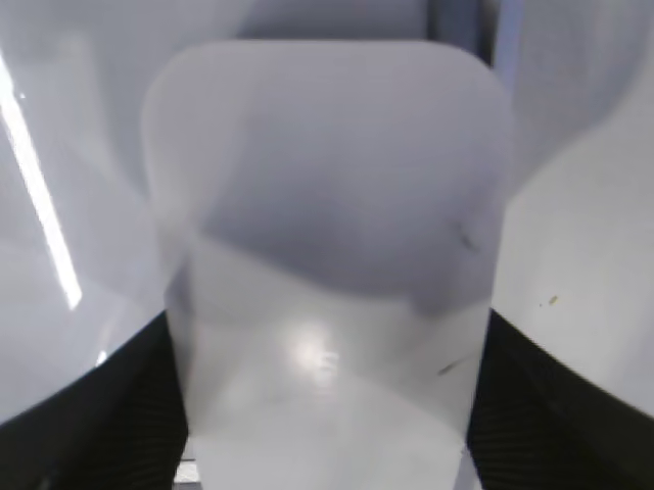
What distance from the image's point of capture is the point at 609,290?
143mm

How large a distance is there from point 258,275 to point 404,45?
0.148ft

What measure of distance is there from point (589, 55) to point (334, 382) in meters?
0.088

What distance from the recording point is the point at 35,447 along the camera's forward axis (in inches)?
2.60

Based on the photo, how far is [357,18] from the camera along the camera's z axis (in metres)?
0.099

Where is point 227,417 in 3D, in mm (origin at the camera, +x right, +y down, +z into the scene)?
(-21, 39, 104)

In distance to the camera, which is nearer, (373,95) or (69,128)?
(373,95)

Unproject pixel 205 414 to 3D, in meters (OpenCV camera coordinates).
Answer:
(-0.025, 0.039, 0.104)

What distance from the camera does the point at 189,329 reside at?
0.094m

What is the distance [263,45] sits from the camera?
77 millimetres

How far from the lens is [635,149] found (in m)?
0.121

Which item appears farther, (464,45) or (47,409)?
(464,45)

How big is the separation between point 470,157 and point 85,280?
3.97 inches

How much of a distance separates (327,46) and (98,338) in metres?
0.106

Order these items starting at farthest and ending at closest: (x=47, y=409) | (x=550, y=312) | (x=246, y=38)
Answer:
(x=550, y=312) > (x=246, y=38) > (x=47, y=409)

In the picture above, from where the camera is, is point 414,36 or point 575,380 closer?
point 575,380

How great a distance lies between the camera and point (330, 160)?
0.267 feet

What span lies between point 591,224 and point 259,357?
9.3 cm

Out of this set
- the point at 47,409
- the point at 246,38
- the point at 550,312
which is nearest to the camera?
the point at 47,409

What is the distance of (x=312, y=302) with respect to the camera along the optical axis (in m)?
0.090

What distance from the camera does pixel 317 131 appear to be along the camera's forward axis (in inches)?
3.15

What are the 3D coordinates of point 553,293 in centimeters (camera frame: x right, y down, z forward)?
(6.4, 1.9, 14.3)
